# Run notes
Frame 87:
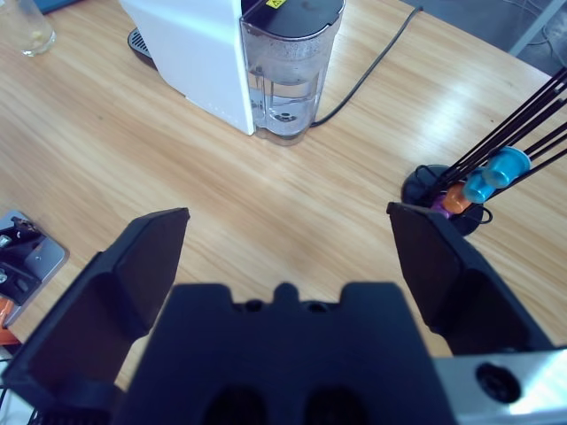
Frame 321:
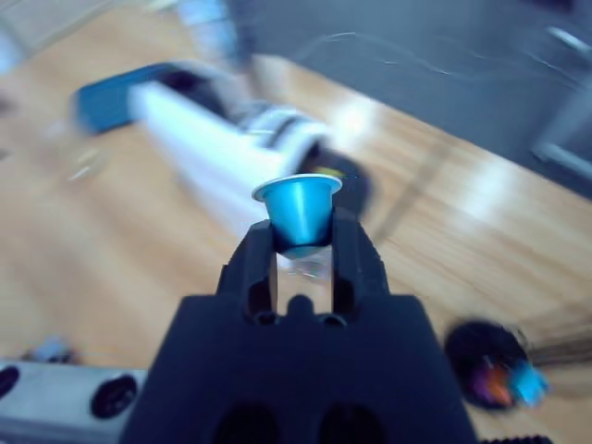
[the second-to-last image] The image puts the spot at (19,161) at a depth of 36.5 cm.
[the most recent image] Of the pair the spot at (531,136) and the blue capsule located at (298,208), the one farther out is the spot at (531,136).
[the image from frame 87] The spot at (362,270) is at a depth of 33.7 cm.
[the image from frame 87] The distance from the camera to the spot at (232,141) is 39.0 cm.
